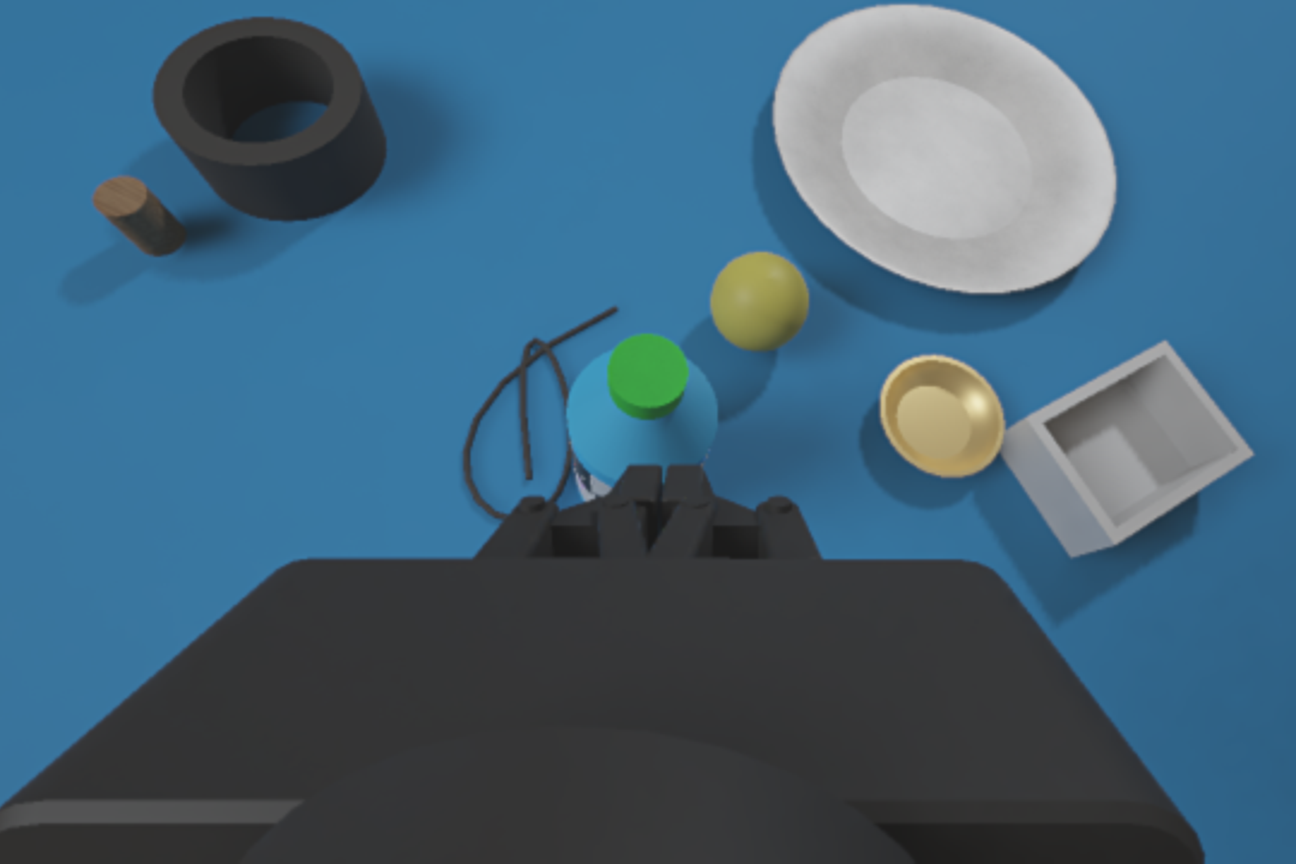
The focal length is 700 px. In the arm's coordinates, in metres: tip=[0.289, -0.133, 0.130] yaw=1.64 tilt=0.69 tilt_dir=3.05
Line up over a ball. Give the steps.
Ball: at (759, 301)
Spot straight below the gripper: (635, 617)
Error right in the picture ≈ 0.059 m
Error up in the picture ≈ 0.161 m
Picture right, in the arm's axes = (cos(yaw), sin(yaw)) = (cos(1.64), sin(1.64)) = (-0.069, 0.998)
Picture up, in the arm's axes = (-sin(yaw), cos(yaw)) = (-0.998, -0.069)
Move = error right × picture right + error up × picture up = 0.059 × (-0.069, 0.998) + 0.161 × (-0.998, -0.069) = (-0.165, 0.048) m
New position = tip + move = (0.289, -0.133) + (-0.165, 0.048) = (0.124, -0.085) m
Length of the move = √((-0.165)² + 0.048²) = 0.172 m
Lined up before the move (within 0.02 m)? 0.172 ≥ 0.02, so no
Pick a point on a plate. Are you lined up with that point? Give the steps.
Plate: at (944, 147)
Spot straight below the gripper: (635, 617)
Error right in the picture ≈ 0.207 m
Error up in the picture ≈ 0.327 m
Picture right, in the arm's axes = (cos(yaw), sin(yaw)) = (cos(1.64), sin(1.64)) = (-0.069, 0.998)
Picture up, in the arm's axes = (-sin(yaw), cos(yaw)) = (-0.998, -0.069)
Move = error right × picture right + error up × picture up = 0.207 × (-0.069, 0.998) + 0.327 × (-0.998, -0.069) = (-0.341, 0.184) m
New position = tip + move = (0.289, -0.133) + (-0.341, 0.184) = (-0.052, 0.051) m
Length of the move = √((-0.341)² + 0.184²) = 0.387 m
Lined up (within 0.02 m)? 0.387 ≥ 0.02, so no
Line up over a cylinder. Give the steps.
Cylinder: at (140, 217)
Spot straight below the gripper: (635, 617)
Error right in the picture ≈ -0.267 m
Error up in the picture ≈ 0.199 m
Picture right, in the arm's axes = (cos(yaw), sin(yaw)) = (cos(1.64), sin(1.64)) = (-0.069, 0.998)
Picture up, in the arm's axes = (-sin(yaw), cos(yaw)) = (-0.998, -0.069)
Move = error right × picture right + error up × picture up = -0.267 × (-0.069, 0.998) + 0.199 × (-0.998, -0.069) = (-0.180, -0.280) m
New position = tip + move = (0.289, -0.133) + (-0.180, -0.280) = (0.109, -0.413) m
Length of the move = √((-0.180)² + (-0.280)²) = 0.333 m
Lined up before the move (within 0.02 m)? 0.333 ≥ 0.02, so no
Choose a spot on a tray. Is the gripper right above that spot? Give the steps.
Tray: at (1122, 450)
Spot straight below the gripper: (635, 617)
Error right in the picture ≈ 0.297 m
Error up in the picture ≈ 0.104 m
Picture right, in the arm's axes = (cos(yaw), sin(yaw)) = (cos(1.64), sin(1.64)) = (-0.069, 0.998)
Picture up, in the arm's axes = (-sin(yaw), cos(yaw)) = (-0.998, -0.069)
Move = error right × picture right + error up × picture up = 0.297 × (-0.069, 0.998) + 0.104 × (-0.998, -0.069) = (-0.124, 0.289) m
New position = tip + move = (0.289, -0.133) + (-0.124, 0.289) = (0.165, 0.156) m
Length of the move = √((-0.124)² + 0.289²) = 0.314 m
Lined up (within 0.02 m)? 0.314 ≥ 0.02, so no
